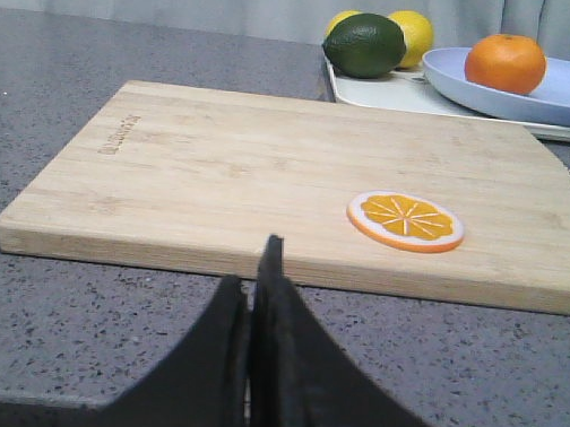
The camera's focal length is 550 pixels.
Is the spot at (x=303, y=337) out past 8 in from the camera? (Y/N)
N
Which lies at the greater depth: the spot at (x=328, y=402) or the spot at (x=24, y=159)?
the spot at (x=24, y=159)
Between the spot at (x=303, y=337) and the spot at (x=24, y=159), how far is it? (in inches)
12.1 in
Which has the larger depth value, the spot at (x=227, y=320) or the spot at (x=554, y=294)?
the spot at (x=554, y=294)
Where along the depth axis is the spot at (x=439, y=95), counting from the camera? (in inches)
23.0 in
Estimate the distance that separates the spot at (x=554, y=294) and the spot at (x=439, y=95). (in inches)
14.3 in
